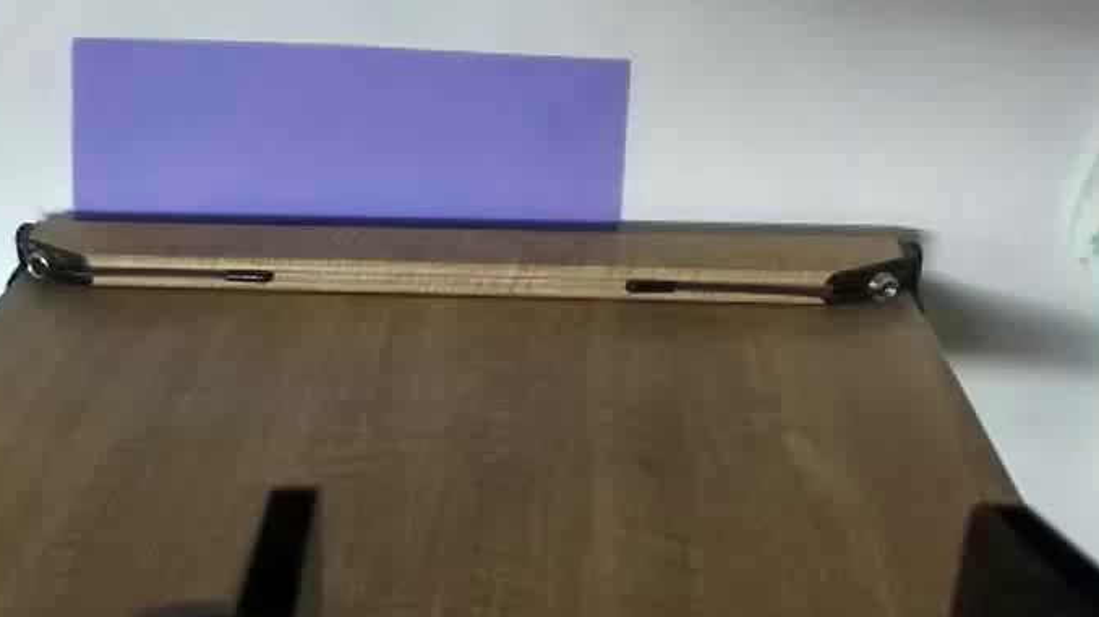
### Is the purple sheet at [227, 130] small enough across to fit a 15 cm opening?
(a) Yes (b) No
a

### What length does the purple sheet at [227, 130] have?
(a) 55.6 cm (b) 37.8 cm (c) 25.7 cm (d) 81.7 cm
c

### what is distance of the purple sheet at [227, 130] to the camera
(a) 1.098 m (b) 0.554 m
b

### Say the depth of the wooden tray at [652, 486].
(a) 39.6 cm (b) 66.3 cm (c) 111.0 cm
a

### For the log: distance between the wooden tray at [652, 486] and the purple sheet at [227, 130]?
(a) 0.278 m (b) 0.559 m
a

